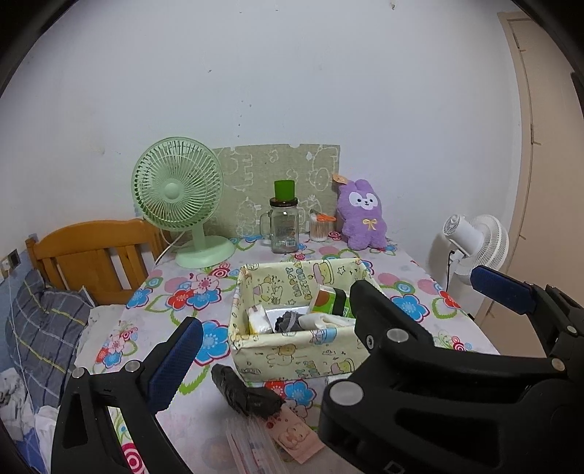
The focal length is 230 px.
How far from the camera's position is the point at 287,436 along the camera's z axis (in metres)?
0.188

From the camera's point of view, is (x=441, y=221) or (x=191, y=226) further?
(x=441, y=221)

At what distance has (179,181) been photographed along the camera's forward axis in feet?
1.290

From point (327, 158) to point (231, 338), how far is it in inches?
23.25

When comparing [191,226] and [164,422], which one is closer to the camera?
[164,422]

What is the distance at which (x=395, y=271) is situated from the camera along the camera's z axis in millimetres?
502

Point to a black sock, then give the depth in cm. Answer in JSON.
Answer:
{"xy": [244, 393], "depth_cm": 19.9}

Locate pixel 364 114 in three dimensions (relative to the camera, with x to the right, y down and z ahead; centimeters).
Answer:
(22.0, -43.9, 57.8)

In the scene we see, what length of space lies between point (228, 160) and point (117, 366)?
59.0 cm

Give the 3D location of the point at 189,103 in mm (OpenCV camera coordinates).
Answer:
(-308, -445, 497)

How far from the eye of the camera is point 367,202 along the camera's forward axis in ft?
1.999

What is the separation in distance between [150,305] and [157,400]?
0.418 metres

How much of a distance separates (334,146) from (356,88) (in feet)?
0.698

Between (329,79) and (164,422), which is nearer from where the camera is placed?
(164,422)

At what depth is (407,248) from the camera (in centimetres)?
82.1

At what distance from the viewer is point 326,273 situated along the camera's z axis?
363 mm

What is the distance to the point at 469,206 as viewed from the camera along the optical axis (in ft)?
2.525

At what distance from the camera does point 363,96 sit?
0.548 m
